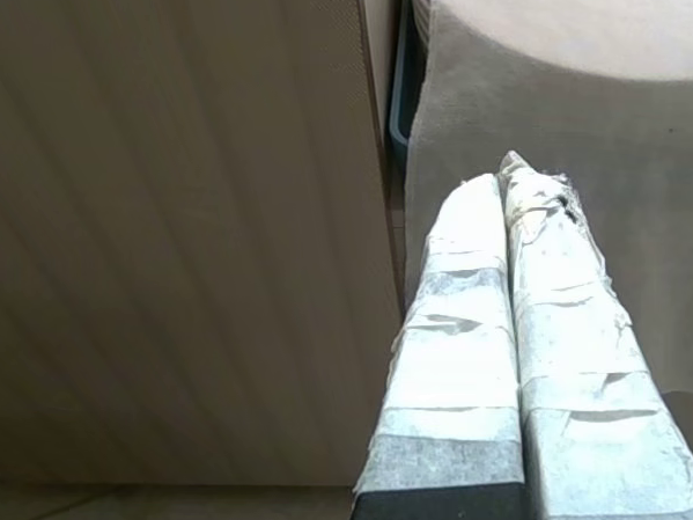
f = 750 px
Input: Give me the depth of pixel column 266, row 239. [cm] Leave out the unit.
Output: 41.6
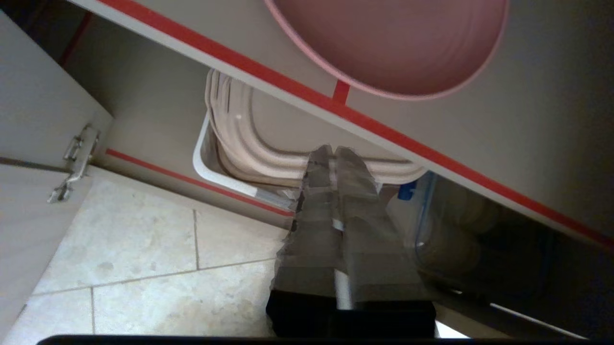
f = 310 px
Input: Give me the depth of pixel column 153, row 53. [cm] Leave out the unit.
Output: 55.3
